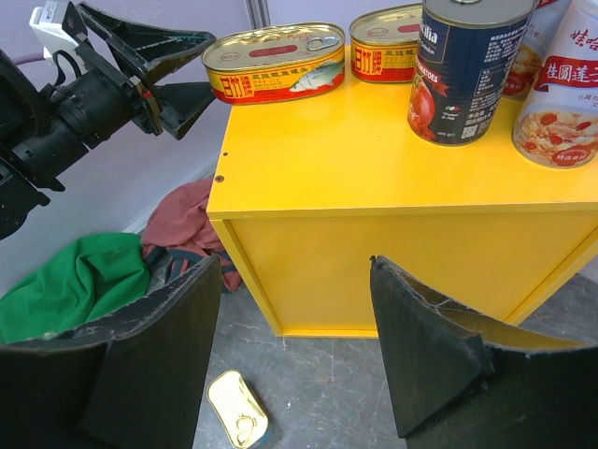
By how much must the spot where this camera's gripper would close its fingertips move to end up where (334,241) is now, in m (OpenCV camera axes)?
(0.035, -0.002, 0.198)

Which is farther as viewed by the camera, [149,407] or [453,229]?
[453,229]

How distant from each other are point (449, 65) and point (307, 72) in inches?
5.61

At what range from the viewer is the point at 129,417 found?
0.071 metres

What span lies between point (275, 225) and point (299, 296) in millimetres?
169

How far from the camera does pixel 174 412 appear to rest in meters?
0.093

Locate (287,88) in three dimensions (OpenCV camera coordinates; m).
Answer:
(-0.012, -0.138, 0.367)

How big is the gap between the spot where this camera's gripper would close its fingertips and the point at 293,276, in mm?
272

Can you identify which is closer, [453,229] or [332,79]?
[453,229]

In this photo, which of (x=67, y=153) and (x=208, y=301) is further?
(x=67, y=153)

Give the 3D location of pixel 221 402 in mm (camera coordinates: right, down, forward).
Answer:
(-107, 246, 504)

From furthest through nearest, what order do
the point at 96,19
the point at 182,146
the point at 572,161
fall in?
the point at 182,146
the point at 96,19
the point at 572,161

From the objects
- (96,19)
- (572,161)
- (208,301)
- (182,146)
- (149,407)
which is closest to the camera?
(149,407)

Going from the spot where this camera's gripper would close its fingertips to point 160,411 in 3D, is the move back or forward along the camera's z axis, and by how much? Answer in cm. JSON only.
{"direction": "back", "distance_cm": 6.5}

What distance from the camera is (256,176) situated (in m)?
0.327

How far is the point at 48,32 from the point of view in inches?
13.65

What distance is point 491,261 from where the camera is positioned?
36.7cm

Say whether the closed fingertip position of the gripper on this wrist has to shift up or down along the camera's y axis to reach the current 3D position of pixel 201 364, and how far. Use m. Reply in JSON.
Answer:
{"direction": "down", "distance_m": 0.029}

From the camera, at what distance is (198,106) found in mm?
410

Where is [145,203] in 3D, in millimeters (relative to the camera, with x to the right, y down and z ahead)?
(-353, -51, 835)

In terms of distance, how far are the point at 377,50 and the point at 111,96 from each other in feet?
0.842

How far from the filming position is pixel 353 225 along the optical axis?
323 mm

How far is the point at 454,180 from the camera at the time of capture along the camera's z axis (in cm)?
29.8

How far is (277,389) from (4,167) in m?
0.444

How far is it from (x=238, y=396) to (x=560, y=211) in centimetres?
44.0

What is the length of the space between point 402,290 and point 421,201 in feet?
0.657

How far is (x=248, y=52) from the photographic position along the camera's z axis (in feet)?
1.221
